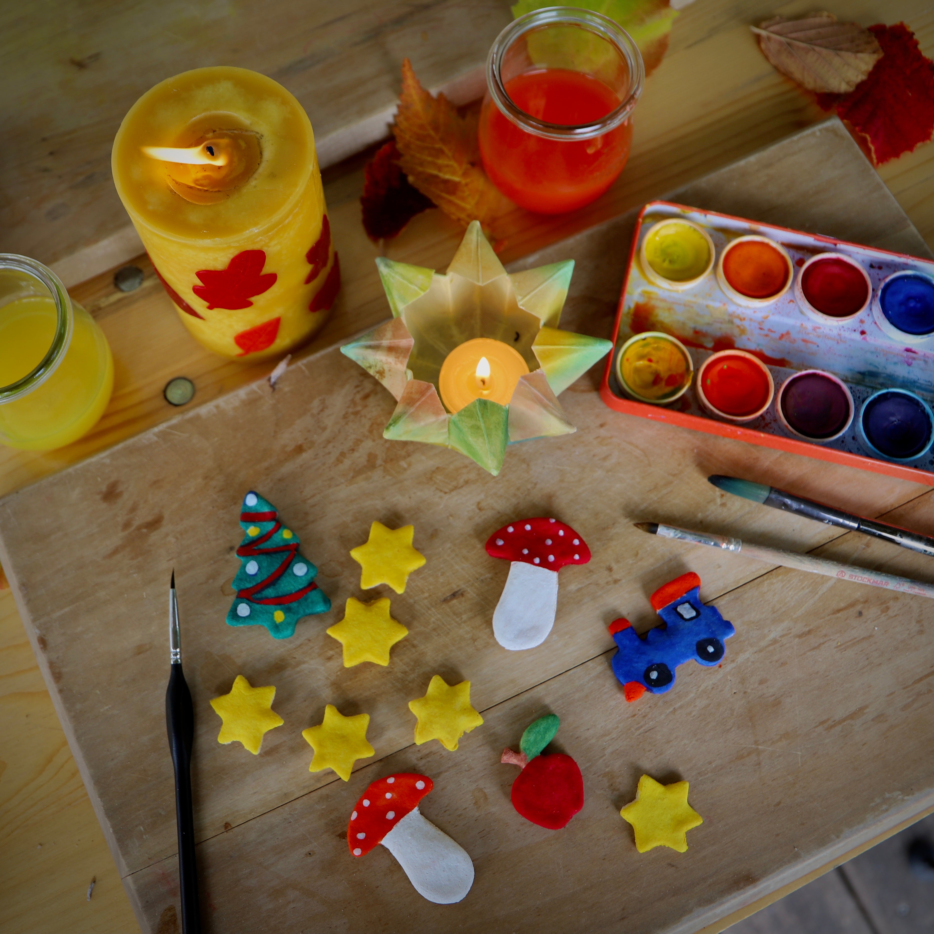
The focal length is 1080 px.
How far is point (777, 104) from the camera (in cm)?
53.1
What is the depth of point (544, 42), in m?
0.468
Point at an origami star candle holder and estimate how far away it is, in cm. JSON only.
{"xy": [485, 321], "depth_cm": 46.7}
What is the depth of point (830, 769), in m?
0.456
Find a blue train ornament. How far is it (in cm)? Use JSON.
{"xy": [669, 640], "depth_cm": 45.9}
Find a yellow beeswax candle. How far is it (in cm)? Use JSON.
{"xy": [230, 209], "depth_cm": 38.8}
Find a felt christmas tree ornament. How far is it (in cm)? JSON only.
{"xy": [272, 574], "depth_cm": 45.7}
